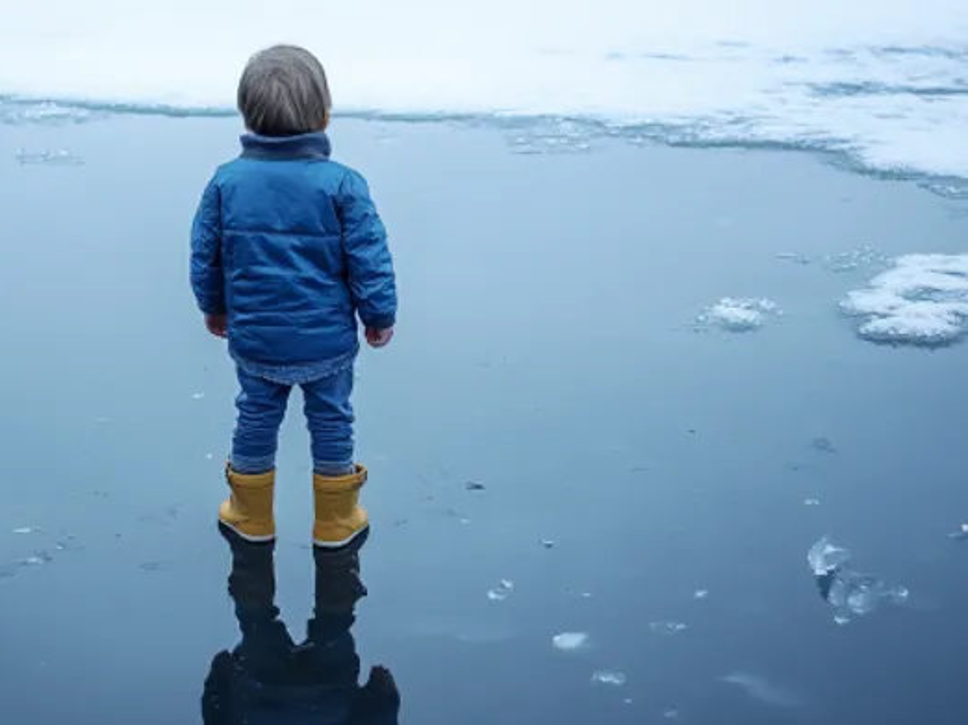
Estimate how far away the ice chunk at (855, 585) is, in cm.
338.7
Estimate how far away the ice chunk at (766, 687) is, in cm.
303.3
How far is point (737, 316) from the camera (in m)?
4.90
